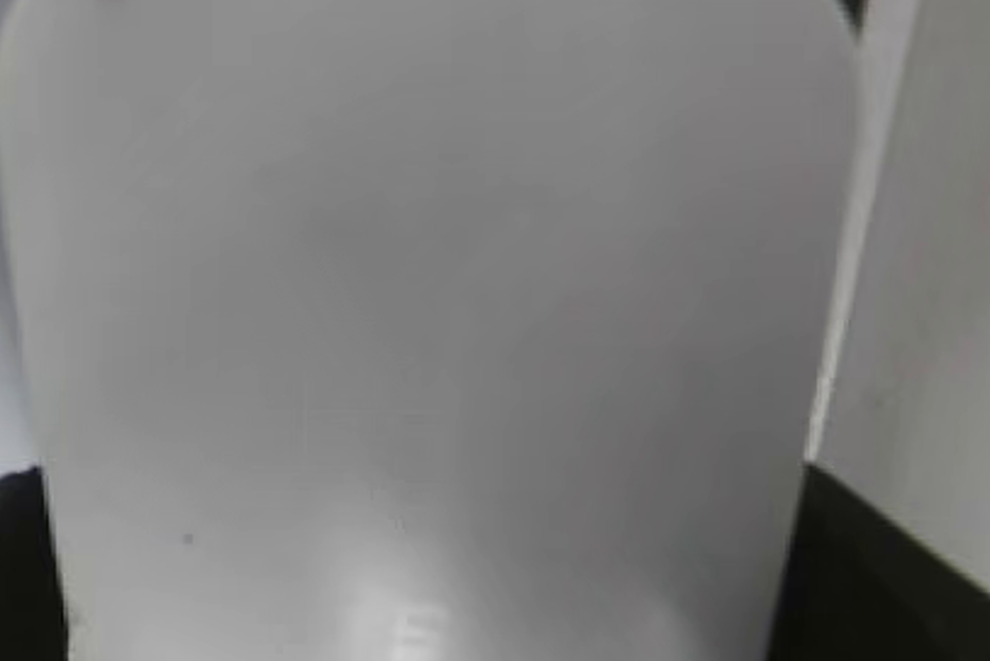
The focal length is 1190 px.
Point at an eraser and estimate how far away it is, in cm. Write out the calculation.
Pixel: (420, 389)
Edges: (32, 401), (808, 401)
Size in pixels = 808 - 32 = 776 px
Real size ≈ 6.0 cm
Distance from the camera = focal length · real size / size in pixels = 1190 · 6.0 / 776 = 9.2 cm
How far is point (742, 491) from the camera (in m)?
0.095
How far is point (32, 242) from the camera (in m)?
0.087
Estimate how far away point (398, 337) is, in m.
0.089
